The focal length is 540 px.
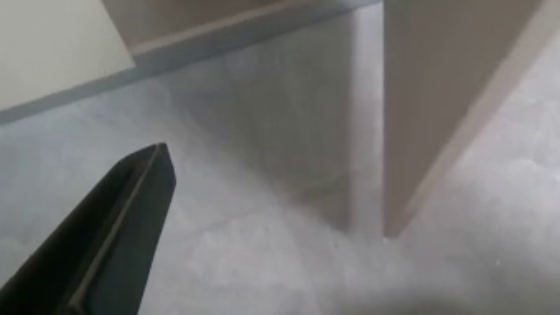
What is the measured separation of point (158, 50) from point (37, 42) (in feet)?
0.53

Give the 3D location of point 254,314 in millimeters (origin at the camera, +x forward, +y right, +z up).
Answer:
(743, -34, -220)

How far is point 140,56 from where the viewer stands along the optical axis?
0.79 meters

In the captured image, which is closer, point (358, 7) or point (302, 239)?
point (302, 239)

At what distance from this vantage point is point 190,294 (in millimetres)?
765

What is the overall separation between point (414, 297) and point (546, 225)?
0.23 metres

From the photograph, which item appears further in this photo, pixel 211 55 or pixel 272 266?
pixel 211 55

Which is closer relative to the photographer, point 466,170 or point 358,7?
point 466,170

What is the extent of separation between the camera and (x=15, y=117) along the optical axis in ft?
2.89

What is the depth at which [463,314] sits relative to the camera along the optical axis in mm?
711

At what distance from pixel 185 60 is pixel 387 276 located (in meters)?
0.48

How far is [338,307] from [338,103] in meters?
0.33

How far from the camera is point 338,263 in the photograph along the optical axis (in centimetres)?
76.0

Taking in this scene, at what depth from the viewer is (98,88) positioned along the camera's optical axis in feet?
2.93

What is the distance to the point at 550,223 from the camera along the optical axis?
0.75m

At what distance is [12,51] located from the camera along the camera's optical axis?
679 mm

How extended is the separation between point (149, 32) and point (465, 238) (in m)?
0.54

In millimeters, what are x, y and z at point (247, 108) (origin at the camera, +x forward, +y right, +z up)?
(886, -49, 80)

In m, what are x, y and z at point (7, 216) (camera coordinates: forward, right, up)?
(0.842, -0.410, -0.091)

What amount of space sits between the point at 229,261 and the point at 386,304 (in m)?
0.23

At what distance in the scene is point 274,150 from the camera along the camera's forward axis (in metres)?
0.86
